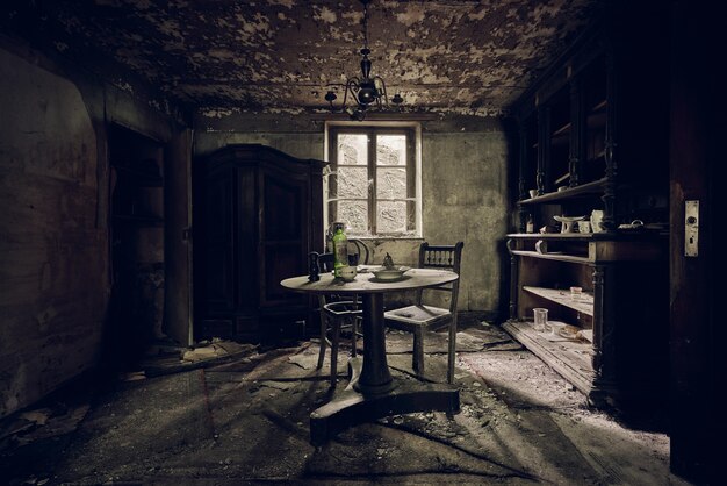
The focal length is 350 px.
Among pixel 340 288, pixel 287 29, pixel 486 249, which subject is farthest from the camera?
pixel 486 249

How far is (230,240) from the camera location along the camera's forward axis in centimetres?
382

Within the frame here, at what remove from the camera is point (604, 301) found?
2.27 m

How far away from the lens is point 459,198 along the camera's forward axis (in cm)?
454

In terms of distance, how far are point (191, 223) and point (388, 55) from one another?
276cm

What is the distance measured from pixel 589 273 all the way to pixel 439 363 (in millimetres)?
1752

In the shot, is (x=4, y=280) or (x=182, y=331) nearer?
(x=4, y=280)

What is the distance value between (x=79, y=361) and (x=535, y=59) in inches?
184

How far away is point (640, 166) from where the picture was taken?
7.66ft

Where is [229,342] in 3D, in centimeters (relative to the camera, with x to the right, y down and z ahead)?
(-146, 108, 377)

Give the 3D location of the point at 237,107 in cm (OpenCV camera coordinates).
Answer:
(-160, -172, 440)

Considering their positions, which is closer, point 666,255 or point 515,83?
point 666,255

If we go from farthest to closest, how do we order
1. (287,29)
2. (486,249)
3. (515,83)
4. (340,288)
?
(486,249) → (515,83) → (287,29) → (340,288)

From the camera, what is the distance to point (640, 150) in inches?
92.1

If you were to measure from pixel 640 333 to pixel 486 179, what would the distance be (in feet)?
8.89

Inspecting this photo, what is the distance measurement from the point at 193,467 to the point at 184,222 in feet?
9.26

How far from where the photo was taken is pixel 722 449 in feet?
4.86

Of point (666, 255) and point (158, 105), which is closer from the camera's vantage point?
point (666, 255)

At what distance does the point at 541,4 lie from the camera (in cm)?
247

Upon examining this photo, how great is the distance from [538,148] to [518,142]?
913mm

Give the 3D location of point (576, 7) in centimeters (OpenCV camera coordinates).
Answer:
(153, -169, 249)

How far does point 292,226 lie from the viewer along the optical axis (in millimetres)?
3939

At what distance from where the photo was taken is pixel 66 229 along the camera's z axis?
2.57m
